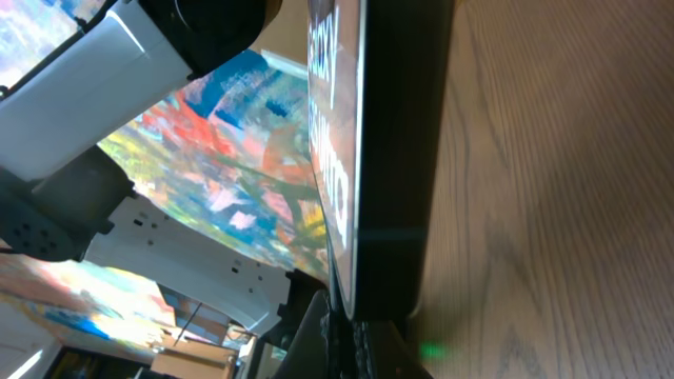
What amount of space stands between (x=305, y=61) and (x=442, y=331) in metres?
0.62

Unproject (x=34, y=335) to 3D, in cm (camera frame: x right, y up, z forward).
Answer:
(-337.4, -166.5, 381.6)

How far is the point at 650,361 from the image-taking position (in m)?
0.18

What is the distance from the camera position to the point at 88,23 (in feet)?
0.63

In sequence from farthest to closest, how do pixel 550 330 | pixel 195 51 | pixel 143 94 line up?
pixel 550 330
pixel 143 94
pixel 195 51

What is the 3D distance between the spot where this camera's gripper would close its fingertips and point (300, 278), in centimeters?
31.8

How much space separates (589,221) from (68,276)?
307.2cm

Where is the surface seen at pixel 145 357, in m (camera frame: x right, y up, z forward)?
(-2.270, -2.053, 4.088)

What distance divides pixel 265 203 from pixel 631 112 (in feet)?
3.72

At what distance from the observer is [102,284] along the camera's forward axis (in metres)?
2.43

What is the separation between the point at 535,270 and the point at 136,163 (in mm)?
1273

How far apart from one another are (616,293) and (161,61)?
0.30 metres

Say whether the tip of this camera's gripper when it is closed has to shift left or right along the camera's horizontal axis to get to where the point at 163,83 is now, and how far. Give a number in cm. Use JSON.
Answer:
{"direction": "left", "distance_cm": 10.2}

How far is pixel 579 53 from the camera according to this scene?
29.6 cm

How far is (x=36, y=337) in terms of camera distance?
382.4 cm

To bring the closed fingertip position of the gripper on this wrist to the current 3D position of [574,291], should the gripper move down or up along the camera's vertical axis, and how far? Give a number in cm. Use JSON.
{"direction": "down", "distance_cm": 3.6}

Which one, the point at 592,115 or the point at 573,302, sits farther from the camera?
the point at 592,115

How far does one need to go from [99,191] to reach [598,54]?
449 mm

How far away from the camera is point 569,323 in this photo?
22.6cm

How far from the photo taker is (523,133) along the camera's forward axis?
13.12 inches

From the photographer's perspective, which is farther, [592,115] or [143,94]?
[592,115]

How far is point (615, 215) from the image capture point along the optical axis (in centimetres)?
22.0

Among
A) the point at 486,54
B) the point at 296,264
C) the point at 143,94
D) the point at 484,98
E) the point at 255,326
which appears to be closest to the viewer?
the point at 143,94

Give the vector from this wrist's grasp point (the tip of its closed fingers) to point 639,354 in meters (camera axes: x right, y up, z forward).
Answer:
(0.166, -0.055, 0.089)

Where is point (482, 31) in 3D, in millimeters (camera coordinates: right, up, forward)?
(217, 228, 494)

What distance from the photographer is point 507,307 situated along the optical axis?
282 mm

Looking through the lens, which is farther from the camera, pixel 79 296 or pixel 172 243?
pixel 79 296
